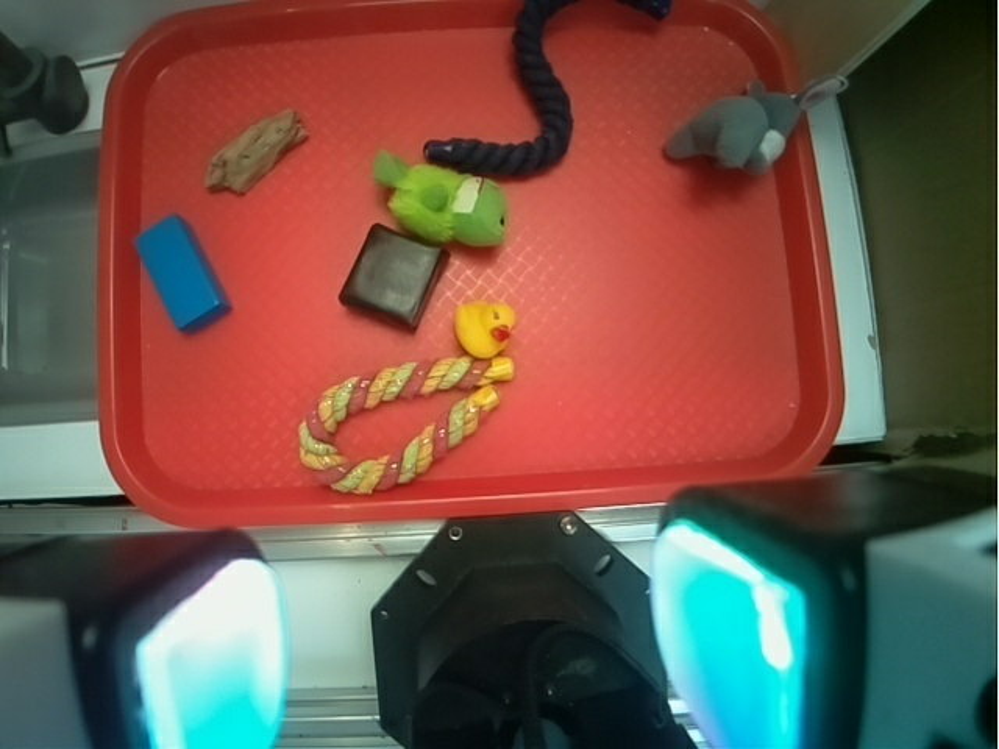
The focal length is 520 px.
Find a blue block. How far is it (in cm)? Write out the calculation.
Location: (184, 273)
Edges: (155, 287), (207, 261)
Size in the image = sqrt((207 - 155)^2 + (287 - 261)^2) = 58 px
Real size: about 3.3 cm
Depth = focal length * real size / size in the image = 520 * 3.3 / 58 = 29.6 cm
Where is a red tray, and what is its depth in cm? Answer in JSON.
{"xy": [656, 422], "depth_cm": 29.1}
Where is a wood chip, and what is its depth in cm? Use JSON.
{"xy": [256, 153], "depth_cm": 28.5}
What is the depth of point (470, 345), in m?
0.268
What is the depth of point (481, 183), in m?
0.260
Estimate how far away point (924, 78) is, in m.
0.242
